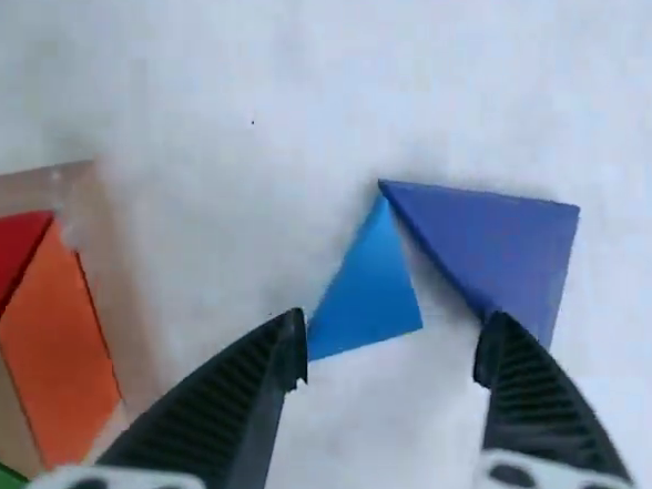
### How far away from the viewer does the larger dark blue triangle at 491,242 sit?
11.6 cm.

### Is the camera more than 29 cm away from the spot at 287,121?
No.

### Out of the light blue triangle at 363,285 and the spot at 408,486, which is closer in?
The light blue triangle at 363,285.

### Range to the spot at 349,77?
11.6 cm.

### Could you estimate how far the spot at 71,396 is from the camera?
12.8 cm.

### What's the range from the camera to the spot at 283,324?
11.6 cm.

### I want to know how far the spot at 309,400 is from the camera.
13.5 cm.

